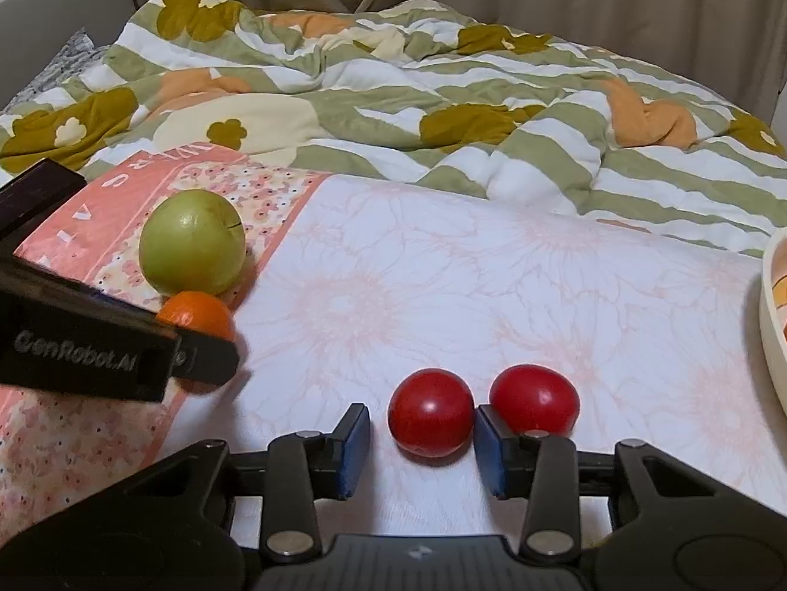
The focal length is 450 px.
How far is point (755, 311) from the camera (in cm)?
20.3
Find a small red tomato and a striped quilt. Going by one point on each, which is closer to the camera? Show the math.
Small red tomato: pixel (433, 406), depth ~ 14.7 cm
Striped quilt: pixel (413, 92), depth ~ 68.1 cm
Comparison: 14.7 < 68.1
Closer: small red tomato
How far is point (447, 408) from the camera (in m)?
0.15
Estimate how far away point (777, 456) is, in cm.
15.0
